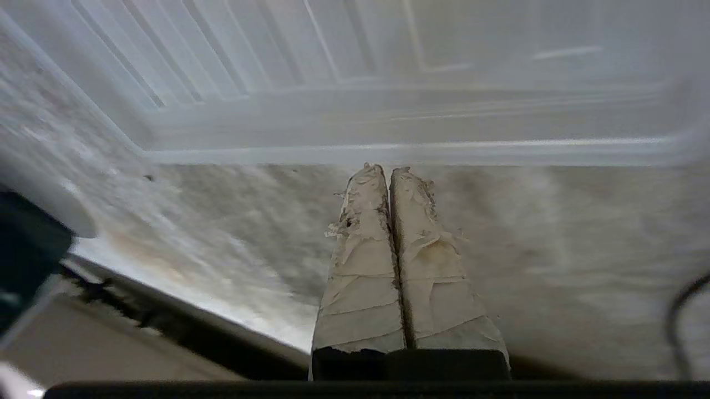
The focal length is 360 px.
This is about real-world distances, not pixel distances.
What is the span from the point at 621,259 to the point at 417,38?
0.20 metres

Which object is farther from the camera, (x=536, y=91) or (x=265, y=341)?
(x=265, y=341)

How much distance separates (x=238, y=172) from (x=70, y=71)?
21.4cm

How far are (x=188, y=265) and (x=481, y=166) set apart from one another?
77.2 centimetres

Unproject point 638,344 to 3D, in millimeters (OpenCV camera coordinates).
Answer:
(246, 125, 310)

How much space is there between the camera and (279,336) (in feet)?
3.27

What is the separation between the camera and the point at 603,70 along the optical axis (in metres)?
0.16

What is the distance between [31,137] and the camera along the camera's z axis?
2.060 ft

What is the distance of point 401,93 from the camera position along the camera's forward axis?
0.734 feet

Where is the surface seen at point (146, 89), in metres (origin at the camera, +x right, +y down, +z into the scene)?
(-0.204, -0.109, 0.344)

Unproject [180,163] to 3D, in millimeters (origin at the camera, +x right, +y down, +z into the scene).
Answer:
(-213, -46, 430)

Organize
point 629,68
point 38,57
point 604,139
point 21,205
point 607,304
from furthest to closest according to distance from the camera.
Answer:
point 21,205 > point 38,57 > point 607,304 > point 604,139 > point 629,68

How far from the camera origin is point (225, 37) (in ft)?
0.82

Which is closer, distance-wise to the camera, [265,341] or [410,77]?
[410,77]

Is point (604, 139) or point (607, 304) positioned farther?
point (607, 304)

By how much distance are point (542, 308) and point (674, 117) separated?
219 millimetres

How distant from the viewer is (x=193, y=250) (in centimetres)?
71.3

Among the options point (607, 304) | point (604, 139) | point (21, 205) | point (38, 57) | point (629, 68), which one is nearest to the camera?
point (629, 68)

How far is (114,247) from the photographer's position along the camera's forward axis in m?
1.09

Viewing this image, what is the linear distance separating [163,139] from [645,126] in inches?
16.93

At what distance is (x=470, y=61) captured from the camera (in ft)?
0.62

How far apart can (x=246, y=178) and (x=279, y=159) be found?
8.0cm

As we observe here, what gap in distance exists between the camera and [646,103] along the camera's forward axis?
0.549 feet
